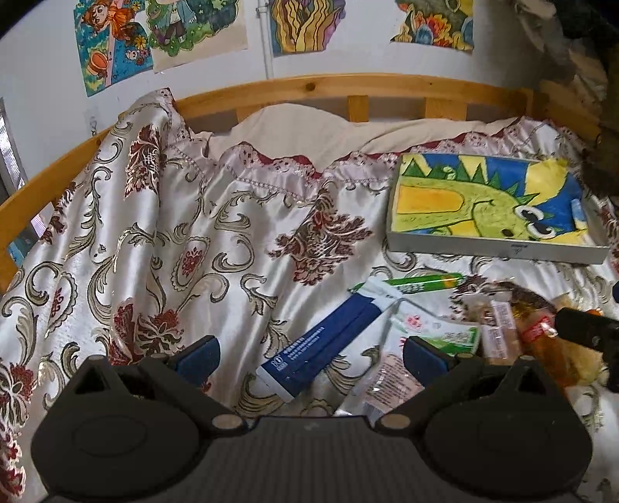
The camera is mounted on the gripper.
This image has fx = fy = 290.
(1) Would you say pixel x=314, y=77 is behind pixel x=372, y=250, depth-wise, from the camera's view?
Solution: Yep.
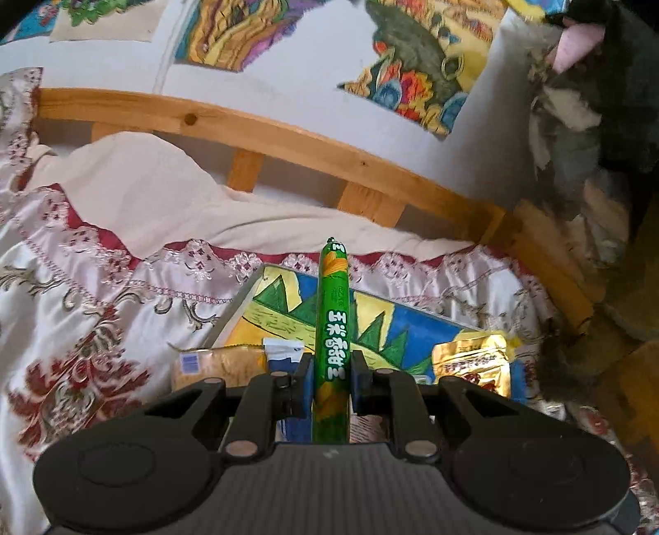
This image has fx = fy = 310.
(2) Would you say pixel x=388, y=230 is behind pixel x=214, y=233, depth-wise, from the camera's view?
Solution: Yep.
